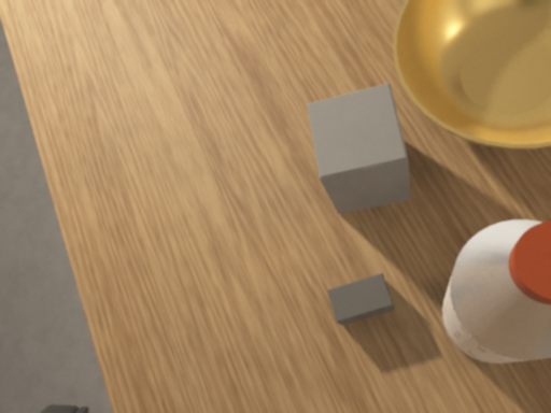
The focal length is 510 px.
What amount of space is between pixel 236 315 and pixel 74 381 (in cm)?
123.6

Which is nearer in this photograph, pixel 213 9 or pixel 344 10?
pixel 344 10

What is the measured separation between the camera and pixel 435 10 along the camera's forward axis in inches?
17.02

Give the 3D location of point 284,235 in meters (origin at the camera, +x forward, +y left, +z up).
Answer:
(0.442, -0.008, -0.025)

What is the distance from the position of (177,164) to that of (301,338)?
20.7 centimetres

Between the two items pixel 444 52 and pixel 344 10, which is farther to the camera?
pixel 344 10

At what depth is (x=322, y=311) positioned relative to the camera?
16.28 inches

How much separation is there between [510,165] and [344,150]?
0.496 feet

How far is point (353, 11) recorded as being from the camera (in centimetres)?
49.3

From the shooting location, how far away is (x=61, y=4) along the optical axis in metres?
0.61

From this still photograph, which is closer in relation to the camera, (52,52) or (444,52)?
(444,52)

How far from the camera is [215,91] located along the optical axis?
1.665ft

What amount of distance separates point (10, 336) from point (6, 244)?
304 mm

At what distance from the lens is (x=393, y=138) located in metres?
0.35

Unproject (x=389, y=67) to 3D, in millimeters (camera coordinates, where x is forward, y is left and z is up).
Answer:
(464, -104, 128)

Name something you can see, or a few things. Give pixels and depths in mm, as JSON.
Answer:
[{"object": "block", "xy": [361, 299], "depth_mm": 379}, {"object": "bowl", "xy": [479, 68], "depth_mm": 436}, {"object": "bottle", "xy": [498, 297], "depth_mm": 220}]

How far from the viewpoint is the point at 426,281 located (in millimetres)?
399

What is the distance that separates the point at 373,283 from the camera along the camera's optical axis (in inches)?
14.96
